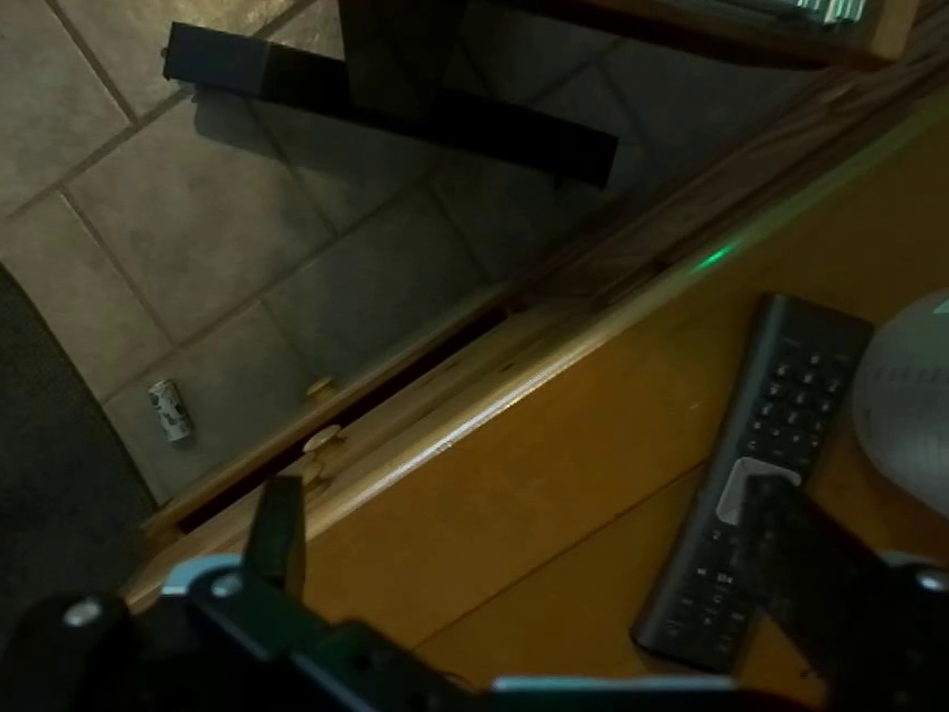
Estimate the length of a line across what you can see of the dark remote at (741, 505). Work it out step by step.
Actual span ≈ 18.5 cm
Edge pixels: (678, 662), (821, 307)
Span in pixels = √((821 - 678)² + (662 - 307)²) = 383 px
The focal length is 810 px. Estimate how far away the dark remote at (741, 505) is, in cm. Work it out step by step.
Depth = focal length × actual span / span in pixels = 810 × 18.5 / 383 = 39.1 cm
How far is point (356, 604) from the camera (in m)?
0.427
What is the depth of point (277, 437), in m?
0.994
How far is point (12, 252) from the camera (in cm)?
123.1
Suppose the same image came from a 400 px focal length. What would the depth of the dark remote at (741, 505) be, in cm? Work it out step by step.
Depth = focal length × actual span / span in pixels = 400 × 18.5 / 383 = 19.3 cm
